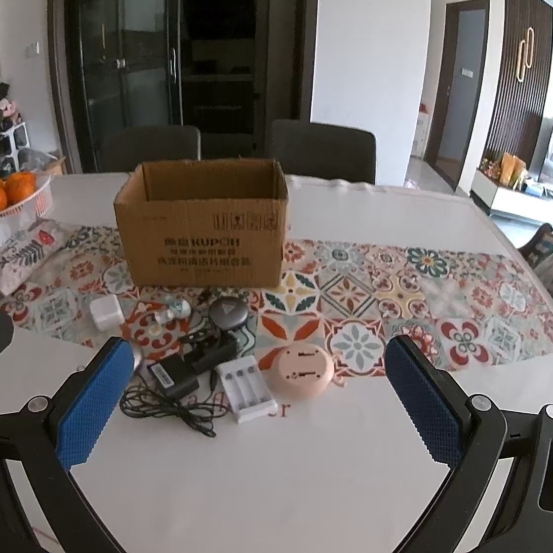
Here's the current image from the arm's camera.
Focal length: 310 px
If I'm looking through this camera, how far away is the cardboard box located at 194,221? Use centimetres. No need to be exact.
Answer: 39 centimetres
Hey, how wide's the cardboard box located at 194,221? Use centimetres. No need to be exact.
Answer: 23 centimetres
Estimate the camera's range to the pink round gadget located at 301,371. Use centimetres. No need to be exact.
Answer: 32 centimetres
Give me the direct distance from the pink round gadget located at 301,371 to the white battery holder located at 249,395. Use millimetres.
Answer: 66 millimetres
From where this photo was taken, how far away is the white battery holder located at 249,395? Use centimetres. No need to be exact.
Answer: 32 centimetres
